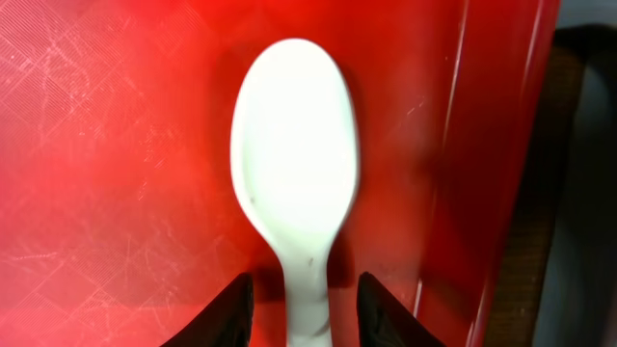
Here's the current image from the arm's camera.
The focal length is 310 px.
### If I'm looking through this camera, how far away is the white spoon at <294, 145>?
Close to 8.3 centimeters.

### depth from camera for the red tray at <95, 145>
Approximately 8.3 centimeters.

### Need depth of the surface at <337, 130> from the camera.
About 8.4 centimeters.

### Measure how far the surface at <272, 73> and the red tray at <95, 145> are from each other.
Estimated: 5.1 centimeters.

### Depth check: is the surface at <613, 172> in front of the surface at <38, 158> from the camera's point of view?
No

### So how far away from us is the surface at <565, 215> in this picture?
10.9 centimeters.

